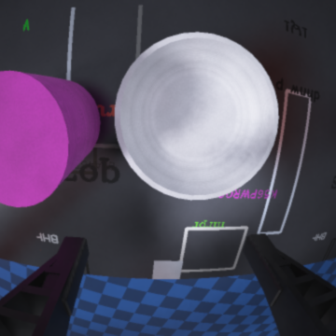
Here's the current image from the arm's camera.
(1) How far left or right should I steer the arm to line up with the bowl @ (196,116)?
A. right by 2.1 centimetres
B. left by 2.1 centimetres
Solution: A
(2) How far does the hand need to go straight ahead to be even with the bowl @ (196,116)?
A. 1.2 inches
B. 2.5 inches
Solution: B
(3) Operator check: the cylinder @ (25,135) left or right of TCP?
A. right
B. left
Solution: B
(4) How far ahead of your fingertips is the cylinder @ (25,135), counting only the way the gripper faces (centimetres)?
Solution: 1.1 centimetres
